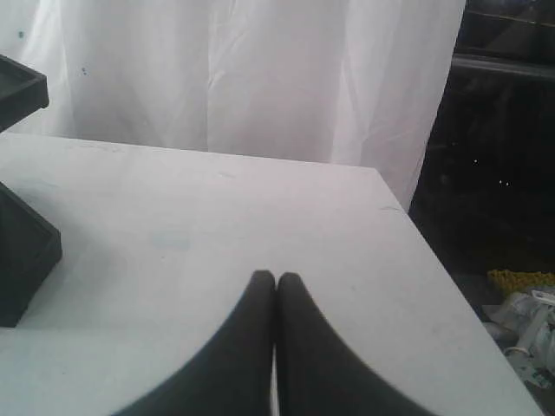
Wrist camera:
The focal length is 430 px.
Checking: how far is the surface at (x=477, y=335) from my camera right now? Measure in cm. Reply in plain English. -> In this image, the depth of the surface at (x=477, y=335) is roughly 39cm.
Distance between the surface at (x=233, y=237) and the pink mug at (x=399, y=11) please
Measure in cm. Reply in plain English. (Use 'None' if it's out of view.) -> None
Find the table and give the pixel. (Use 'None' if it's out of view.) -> (x=218, y=217)
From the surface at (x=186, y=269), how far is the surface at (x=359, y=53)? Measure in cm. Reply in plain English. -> distance from the surface at (x=186, y=269) to the surface at (x=359, y=53) is roughly 47cm
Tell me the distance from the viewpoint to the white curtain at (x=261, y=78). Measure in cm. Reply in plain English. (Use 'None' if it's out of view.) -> The white curtain at (x=261, y=78) lies at roughly 72cm from the camera.
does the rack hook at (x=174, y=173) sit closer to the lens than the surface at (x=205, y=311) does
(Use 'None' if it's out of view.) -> None
